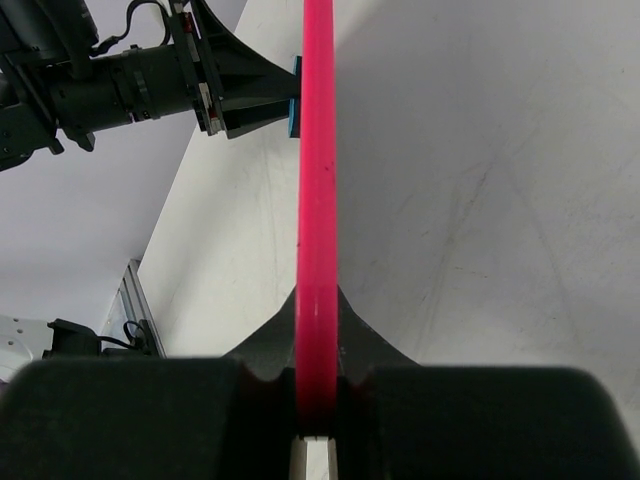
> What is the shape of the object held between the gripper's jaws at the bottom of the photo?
Long, thin and straight
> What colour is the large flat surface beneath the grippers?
The surface is white or light grey.
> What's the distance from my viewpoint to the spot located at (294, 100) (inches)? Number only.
14.2
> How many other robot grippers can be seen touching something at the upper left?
There is one other gripper at the upper left.
